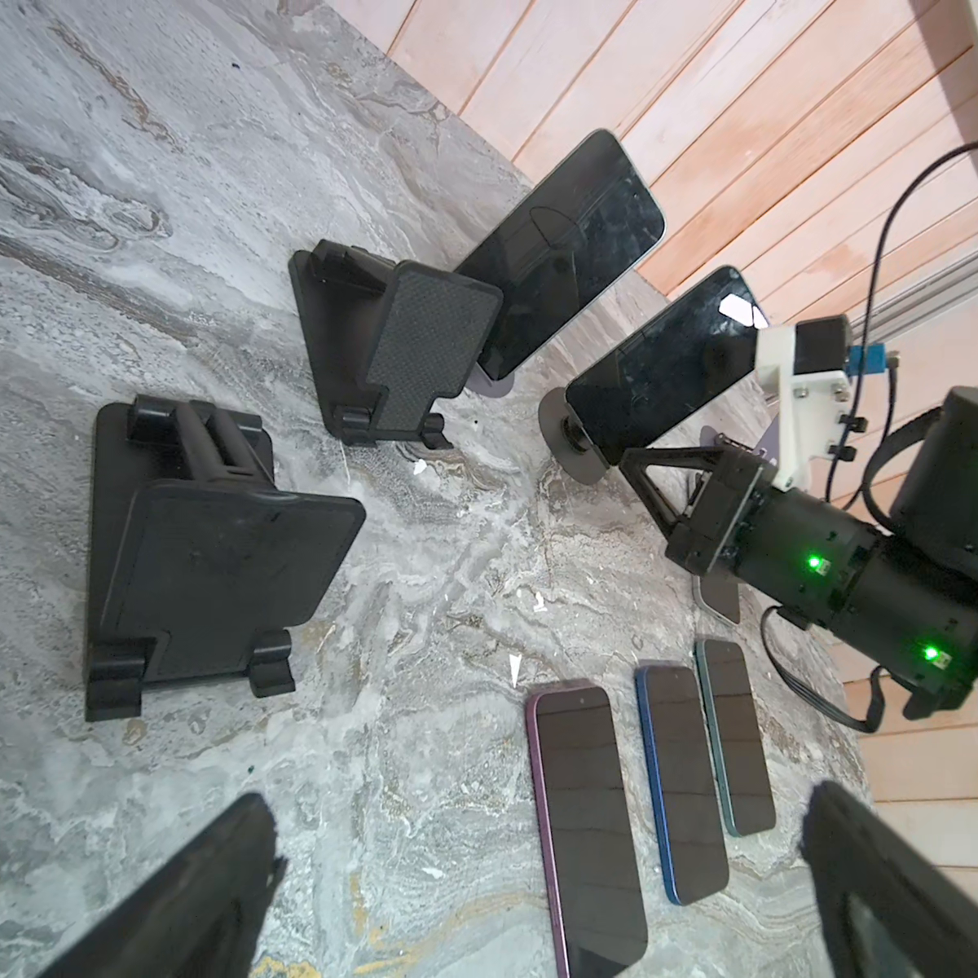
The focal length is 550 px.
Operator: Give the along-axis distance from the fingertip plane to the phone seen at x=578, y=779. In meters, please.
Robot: around 0.171 meters
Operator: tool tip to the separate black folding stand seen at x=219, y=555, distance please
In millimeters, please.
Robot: around 138 millimeters
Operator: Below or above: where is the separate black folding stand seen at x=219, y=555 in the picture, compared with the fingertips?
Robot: above
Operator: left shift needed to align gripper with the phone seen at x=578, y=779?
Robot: no
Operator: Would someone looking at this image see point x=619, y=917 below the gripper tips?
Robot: yes
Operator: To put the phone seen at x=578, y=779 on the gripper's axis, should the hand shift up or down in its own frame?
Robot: down
